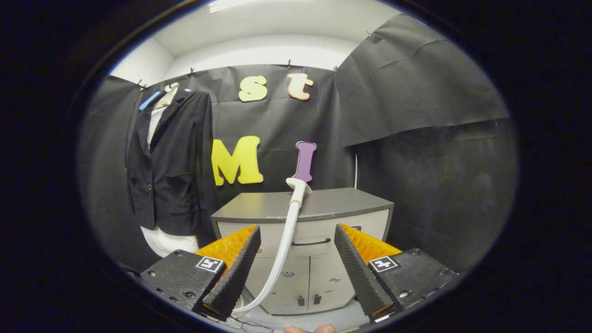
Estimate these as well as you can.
**Question:** Work out how far the spot at pixel [374, 176] is from the camera's viewpoint.
**Answer:** 78.2 centimeters

**Question:** distance camera the grey cabinet at pixel [351, 203]
**Answer:** 44.4 centimeters

**Question:** Range to the spot at pixel [337, 200]?
**Answer:** 48.9 centimeters

